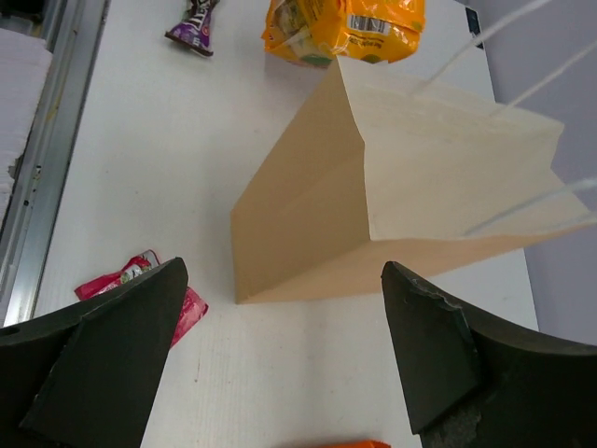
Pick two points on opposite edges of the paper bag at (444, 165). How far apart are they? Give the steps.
True span ≈ 26.7 cm
Edges: (247, 186), (554, 154)
Span in pixels = sqrt((554 - 247)^2 + (186 - 154)^2) = 309 px
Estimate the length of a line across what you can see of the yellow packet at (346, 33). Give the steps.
True span ≈ 19.1 cm
Edges: (263, 33), (420, 33)
Span in pixels = 420 - 263 = 157 px
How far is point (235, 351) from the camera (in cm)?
40.0
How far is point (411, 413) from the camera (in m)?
0.113
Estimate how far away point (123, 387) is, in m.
0.098
